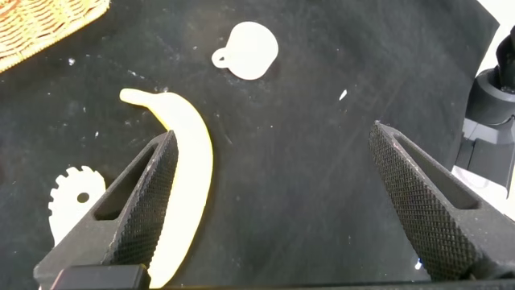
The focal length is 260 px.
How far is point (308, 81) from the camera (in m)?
0.344
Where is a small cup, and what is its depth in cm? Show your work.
Pixel: (247, 55)
Endpoints: (232, 72), (267, 28)
Size in pixels = √((267 - 232)² + (72 - 28)²) = 56 px
Physical size ≈ 6.4 cm
Distance from the camera = focal length · physical size / size in pixels = 260 · 6.4 / 56 = 29.7 cm
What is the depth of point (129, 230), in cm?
7.1
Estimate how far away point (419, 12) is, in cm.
48.3
